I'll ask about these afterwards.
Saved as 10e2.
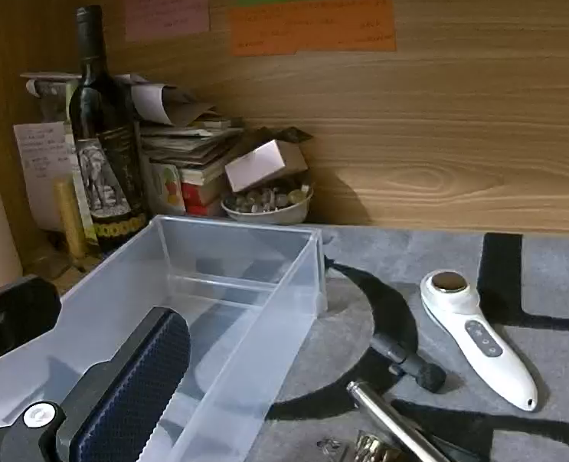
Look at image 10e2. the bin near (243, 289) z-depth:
43.2cm
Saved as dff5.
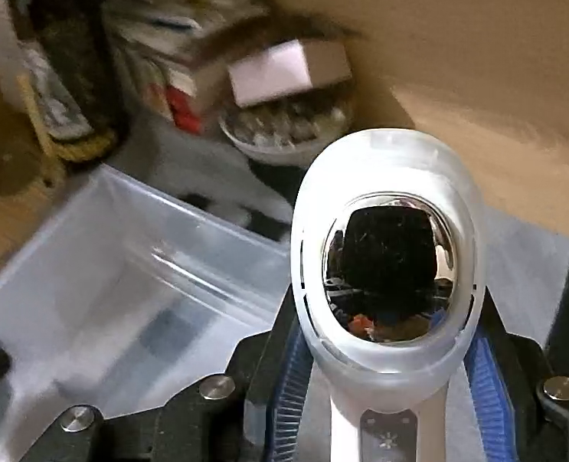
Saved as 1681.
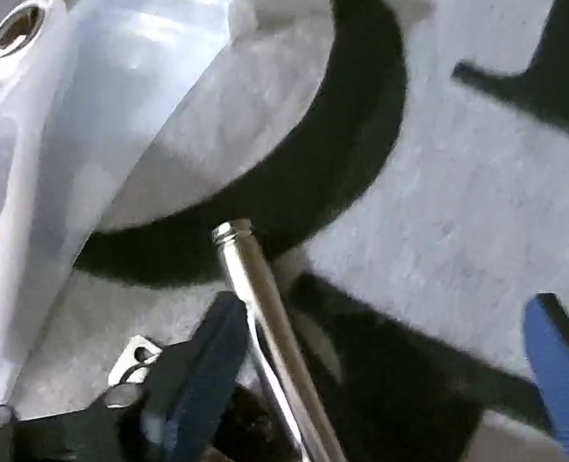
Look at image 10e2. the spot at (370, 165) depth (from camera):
55.6cm
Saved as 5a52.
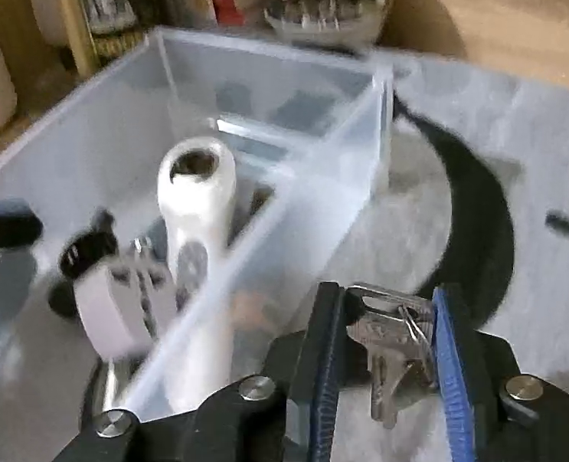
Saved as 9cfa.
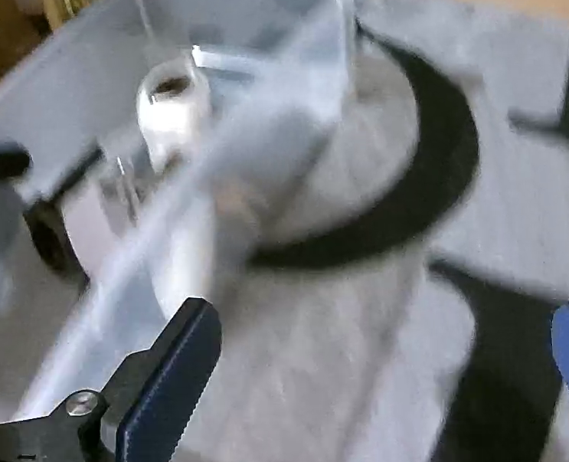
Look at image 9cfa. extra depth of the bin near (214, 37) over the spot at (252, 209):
7.2cm
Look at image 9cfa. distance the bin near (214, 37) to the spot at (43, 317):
20.0cm
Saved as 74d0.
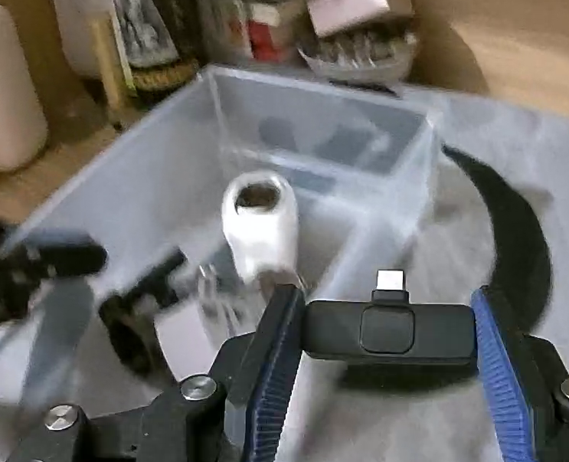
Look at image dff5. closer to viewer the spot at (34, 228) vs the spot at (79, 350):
the spot at (79, 350)
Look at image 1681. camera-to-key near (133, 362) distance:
15.0cm
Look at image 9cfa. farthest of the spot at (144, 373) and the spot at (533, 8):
the spot at (533, 8)
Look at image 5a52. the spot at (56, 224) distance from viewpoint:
26.2cm
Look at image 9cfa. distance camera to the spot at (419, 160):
24.2cm
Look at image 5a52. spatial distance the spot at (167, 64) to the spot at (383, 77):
15.4cm
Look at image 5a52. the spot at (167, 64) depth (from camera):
29.5cm
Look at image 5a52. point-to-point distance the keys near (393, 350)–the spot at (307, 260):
9.9cm
